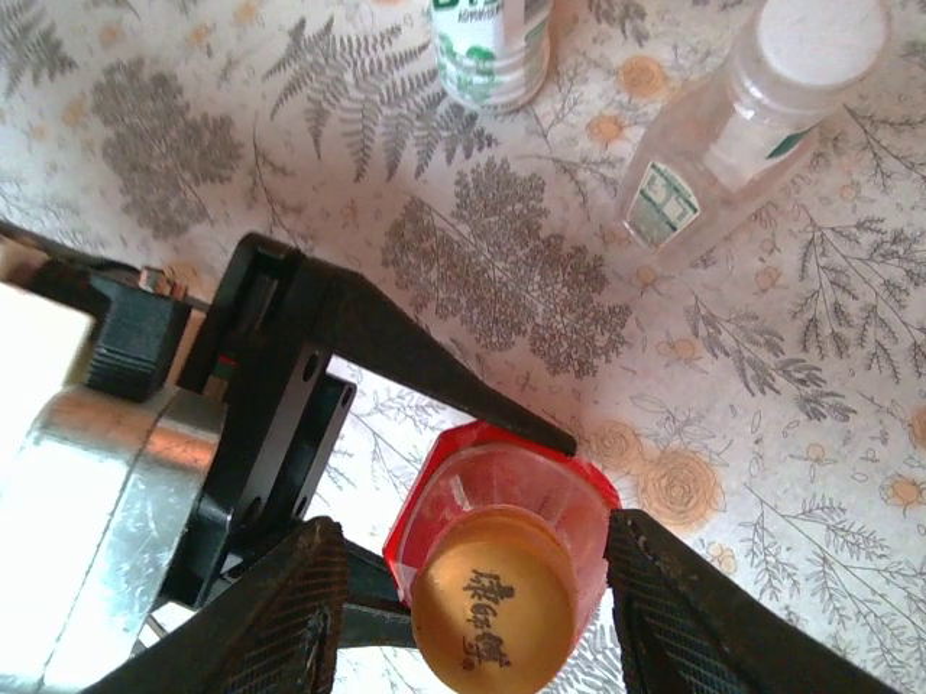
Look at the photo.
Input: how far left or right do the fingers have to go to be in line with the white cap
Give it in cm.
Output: right: 10.4
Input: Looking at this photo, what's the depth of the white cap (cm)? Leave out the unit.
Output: 16.6
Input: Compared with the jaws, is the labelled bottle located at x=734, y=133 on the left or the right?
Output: right
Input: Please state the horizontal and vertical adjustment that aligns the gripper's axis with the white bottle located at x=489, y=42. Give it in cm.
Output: right: 0.9, up: 8.3
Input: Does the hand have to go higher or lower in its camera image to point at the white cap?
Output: up
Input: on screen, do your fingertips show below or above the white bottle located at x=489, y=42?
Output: below
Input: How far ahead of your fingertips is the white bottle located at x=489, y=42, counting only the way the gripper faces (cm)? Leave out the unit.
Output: 24.1
